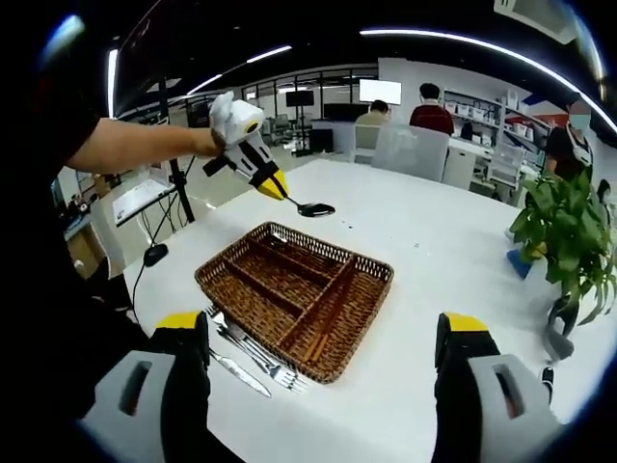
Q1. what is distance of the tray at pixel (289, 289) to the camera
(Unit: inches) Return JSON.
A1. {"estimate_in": 15.8}

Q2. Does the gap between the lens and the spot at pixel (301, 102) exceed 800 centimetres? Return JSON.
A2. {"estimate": false}

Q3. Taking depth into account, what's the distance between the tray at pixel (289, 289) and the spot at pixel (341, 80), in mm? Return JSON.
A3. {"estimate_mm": 6439}

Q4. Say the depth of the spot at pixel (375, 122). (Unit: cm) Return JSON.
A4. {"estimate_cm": 202.2}

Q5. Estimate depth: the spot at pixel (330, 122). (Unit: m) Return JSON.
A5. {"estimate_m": 4.257}

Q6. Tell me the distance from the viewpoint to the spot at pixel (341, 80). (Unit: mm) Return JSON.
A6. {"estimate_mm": 4973}

